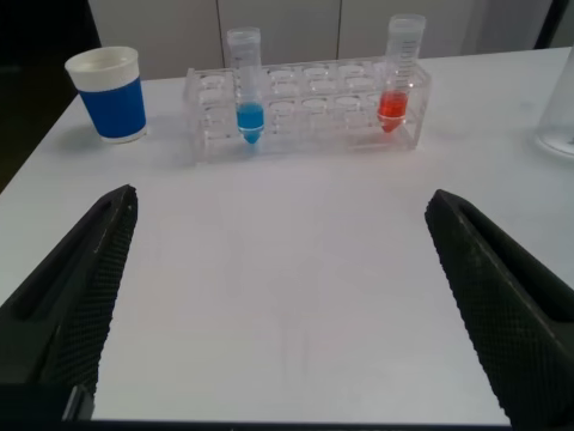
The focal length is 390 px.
Comparing how far the point at [309, 180] and the point at [196, 254] are from the camera, the nearer is the point at [196, 254].
Comparing how far the point at [504, 360] and the point at [52, 59] are from the camera, the farther is the point at [52, 59].
Subtracting the depth of the point at [121, 102] from that of the point at [347, 30] gives 89 cm.
Between the point at [347, 30] and the point at [309, 180], the distance is 109 cm.
The direct distance between the point at [504, 360] and the point at [52, 59] works out to 346 cm.
The distance between the lens and the point at [147, 374] is 23 cm.
